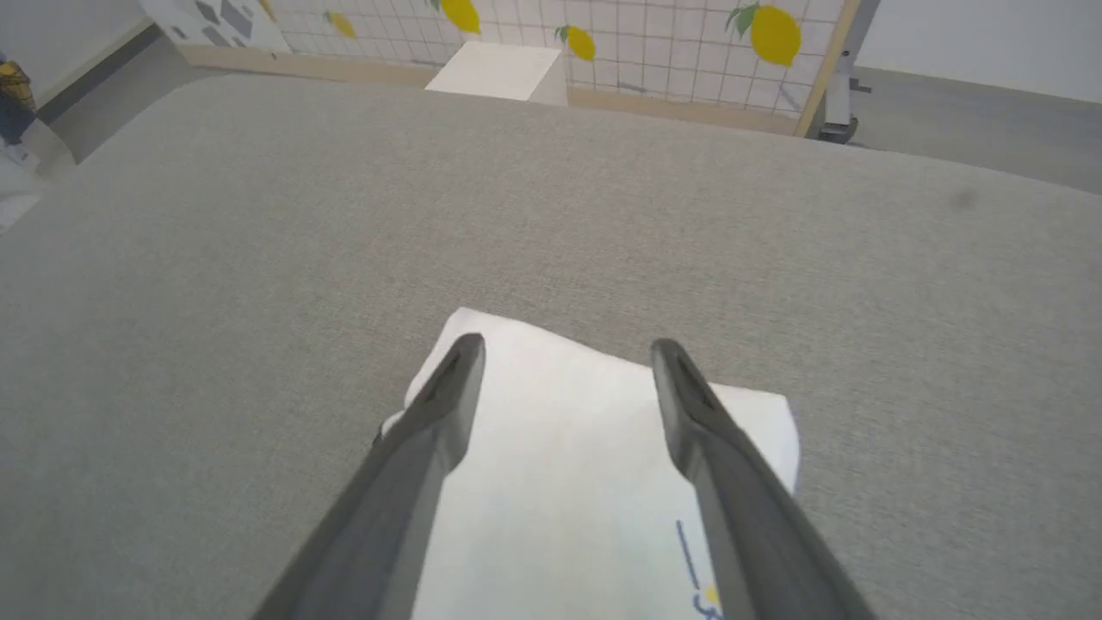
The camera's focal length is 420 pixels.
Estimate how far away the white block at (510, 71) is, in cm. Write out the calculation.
Actual span ≈ 24.5 cm
Edge pixels: (446, 64), (565, 78)
Span in the image = √((565 − 446)² + (78 − 64)²) = 120 px
Depth = focal length × actual span ÷ span in the image = 420 × 24.5 ÷ 120 = 85.8 cm
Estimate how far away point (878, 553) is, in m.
0.171
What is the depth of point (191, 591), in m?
0.205
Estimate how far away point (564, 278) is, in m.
0.259
